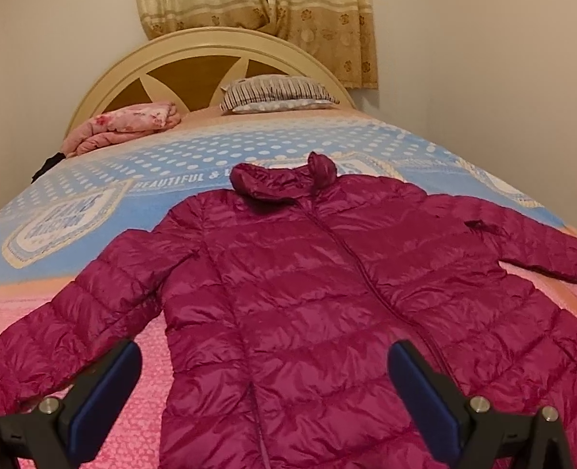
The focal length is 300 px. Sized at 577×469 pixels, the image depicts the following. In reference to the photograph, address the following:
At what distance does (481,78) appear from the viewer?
4.144 ft

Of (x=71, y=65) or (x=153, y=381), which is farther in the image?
(x=71, y=65)

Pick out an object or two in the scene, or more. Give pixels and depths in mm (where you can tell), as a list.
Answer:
- bed [102,442]
- magenta puffer jacket [319,314]: 251 mm

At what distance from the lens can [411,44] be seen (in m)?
1.639

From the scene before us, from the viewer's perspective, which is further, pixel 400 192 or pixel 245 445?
pixel 400 192

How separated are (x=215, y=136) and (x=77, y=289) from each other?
2.627ft

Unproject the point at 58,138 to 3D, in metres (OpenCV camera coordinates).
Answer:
(-1.504, -0.682, 1.450)

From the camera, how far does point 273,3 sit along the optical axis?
1340 mm

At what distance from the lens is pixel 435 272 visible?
0.306m

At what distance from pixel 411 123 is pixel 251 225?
2.003 metres

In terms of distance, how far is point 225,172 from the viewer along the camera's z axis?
626 mm

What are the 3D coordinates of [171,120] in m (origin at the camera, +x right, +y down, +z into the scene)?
(-0.535, -0.547, 1.238)

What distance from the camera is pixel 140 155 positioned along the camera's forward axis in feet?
2.690

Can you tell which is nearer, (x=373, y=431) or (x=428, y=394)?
(x=428, y=394)

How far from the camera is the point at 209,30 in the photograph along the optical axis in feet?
4.489

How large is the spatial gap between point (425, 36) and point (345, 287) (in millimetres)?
2145

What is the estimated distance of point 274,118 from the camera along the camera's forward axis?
122.9 cm

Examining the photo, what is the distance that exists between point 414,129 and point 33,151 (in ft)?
9.038
